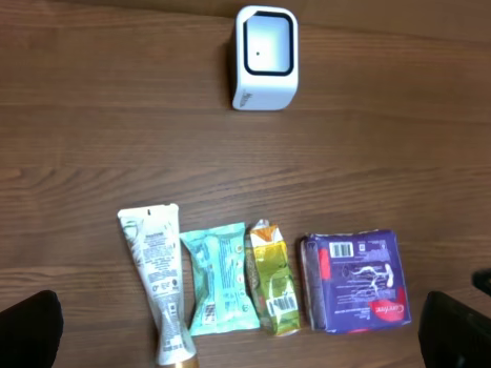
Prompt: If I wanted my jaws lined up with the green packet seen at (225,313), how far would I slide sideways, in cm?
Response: Left: 1.1cm

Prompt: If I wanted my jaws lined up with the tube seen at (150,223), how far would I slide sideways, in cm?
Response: Left: 10.5cm

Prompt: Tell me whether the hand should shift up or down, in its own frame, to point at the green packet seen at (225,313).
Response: Down

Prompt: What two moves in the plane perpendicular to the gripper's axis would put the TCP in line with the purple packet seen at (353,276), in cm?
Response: Right: 15.0cm; down: 21.6cm

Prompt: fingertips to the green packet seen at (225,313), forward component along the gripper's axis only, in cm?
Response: 23.9cm

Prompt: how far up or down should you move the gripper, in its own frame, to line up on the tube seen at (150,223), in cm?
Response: Down: 15.4cm

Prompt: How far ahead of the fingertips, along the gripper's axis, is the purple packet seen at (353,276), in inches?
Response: 10.5in

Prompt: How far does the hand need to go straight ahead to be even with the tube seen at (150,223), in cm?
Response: 29.3cm

